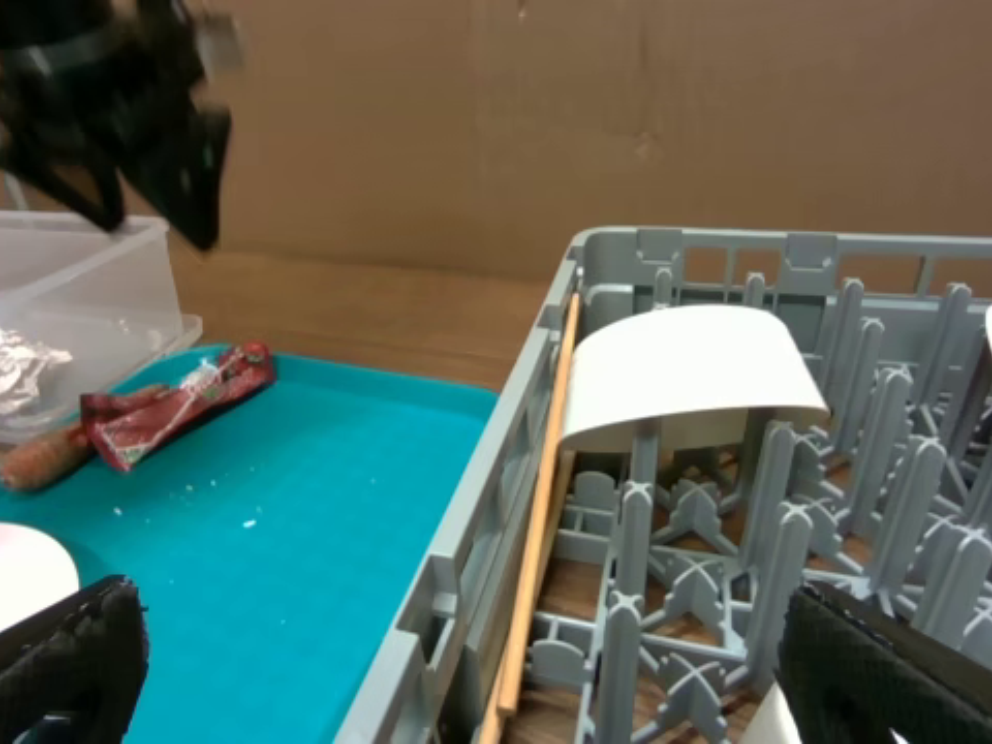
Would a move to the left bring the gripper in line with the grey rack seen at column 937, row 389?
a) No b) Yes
a
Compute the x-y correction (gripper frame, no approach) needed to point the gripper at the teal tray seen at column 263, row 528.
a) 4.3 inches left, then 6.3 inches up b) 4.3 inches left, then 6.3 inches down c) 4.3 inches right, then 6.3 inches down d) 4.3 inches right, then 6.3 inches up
b
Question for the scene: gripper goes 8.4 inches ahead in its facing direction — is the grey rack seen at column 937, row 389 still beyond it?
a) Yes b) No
a
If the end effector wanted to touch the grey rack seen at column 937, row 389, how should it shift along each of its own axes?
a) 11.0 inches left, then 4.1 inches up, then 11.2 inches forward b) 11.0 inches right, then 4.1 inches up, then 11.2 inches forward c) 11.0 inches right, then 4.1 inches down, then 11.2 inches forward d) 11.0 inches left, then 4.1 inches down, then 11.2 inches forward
c
